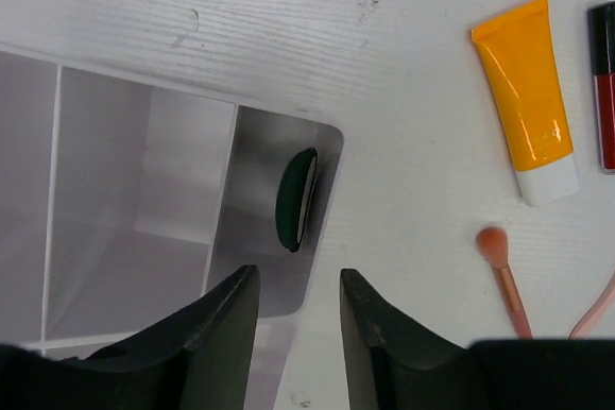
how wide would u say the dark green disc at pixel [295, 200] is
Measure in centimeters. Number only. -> 1.7
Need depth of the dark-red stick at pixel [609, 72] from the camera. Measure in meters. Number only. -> 0.240
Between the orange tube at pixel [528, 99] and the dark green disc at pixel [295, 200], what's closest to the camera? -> dark green disc
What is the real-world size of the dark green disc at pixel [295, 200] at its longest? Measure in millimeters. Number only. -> 51
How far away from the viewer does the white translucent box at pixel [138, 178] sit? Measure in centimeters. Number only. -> 23.1
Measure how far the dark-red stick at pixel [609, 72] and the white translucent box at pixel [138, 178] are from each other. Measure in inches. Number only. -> 11.0
